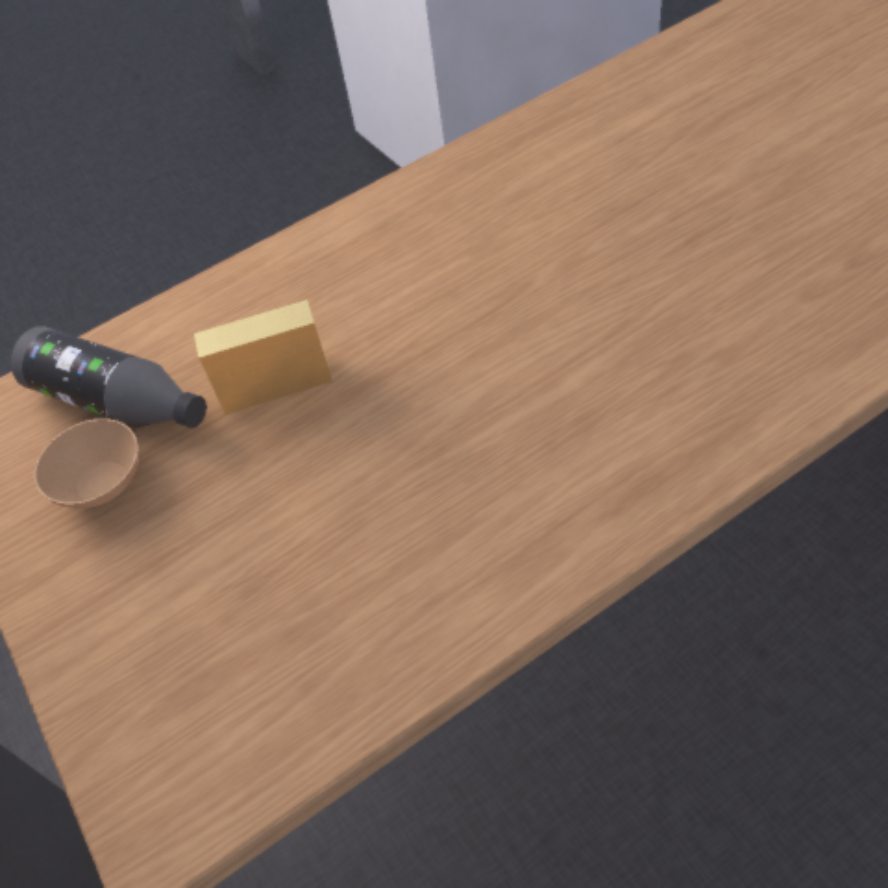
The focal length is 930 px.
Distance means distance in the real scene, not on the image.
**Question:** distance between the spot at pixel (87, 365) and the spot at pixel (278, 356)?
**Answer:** 17.5 centimeters

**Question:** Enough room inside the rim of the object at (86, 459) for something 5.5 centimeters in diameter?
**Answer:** yes

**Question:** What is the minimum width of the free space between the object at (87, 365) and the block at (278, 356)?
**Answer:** 1.1 centimeters

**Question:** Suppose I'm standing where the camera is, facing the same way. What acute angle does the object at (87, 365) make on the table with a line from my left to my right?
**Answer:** 26 deg

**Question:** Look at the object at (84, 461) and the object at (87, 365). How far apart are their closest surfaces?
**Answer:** 0.6 centimeters

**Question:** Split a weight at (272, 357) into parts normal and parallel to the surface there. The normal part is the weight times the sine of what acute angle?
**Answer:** 0 deg

